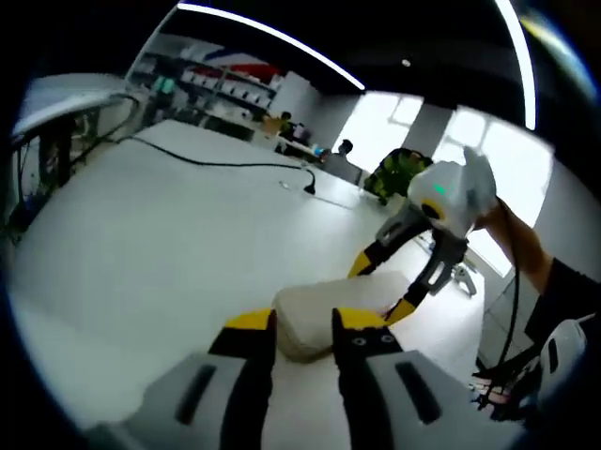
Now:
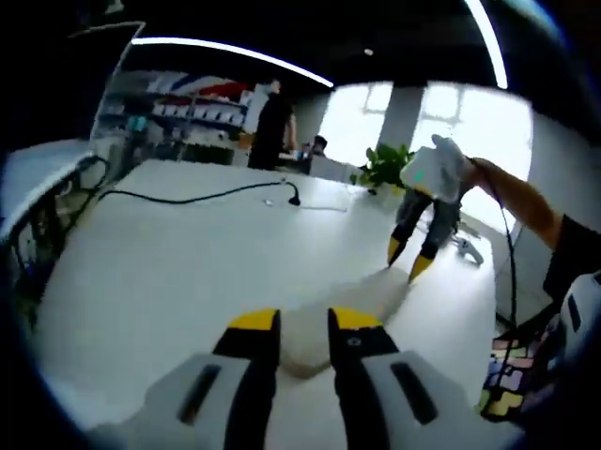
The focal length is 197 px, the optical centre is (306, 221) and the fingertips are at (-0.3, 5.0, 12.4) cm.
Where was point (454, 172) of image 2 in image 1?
[484, 197]
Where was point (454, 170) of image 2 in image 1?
[484, 193]
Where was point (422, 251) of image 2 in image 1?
[425, 268]
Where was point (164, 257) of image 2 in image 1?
[172, 209]
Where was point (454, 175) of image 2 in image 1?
[482, 200]
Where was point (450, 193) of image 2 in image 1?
[467, 220]
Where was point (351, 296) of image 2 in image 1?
[353, 292]
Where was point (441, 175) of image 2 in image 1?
[467, 196]
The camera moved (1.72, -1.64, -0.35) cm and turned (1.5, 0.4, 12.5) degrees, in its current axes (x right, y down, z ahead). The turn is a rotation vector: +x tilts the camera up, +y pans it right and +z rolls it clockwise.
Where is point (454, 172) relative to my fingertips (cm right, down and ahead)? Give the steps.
Match in image 1: (484, 197)
Lens distortion: too large to triangulate
Depth ≈ 15.9 cm
Right of the camera ≈ 15.7 cm
Down from the camera ≈ -5.2 cm
From the fingertips = (right, down, depth) − fingertips = (15.7, -5.2, 15.9) − (-0.3, 5.0, 12.4) = (16.0, -10.2, 3.5) cm
Would closing now pinch that exact spot? no
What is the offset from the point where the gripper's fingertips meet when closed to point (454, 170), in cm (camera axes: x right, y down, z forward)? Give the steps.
Match in image 1: (484, 193)
Lens distortion: too large to triangulate
Depth ≈ 15.8 cm
Right of the camera ≈ 15.5 cm
Down from the camera ≈ -5.4 cm
From the fingertips = (right, down, depth) − fingertips = (15.5, -5.4, 15.8) − (-0.3, 5.0, 12.4) = (15.8, -10.4, 3.4) cm
Would closing now pinch that exact spot? no
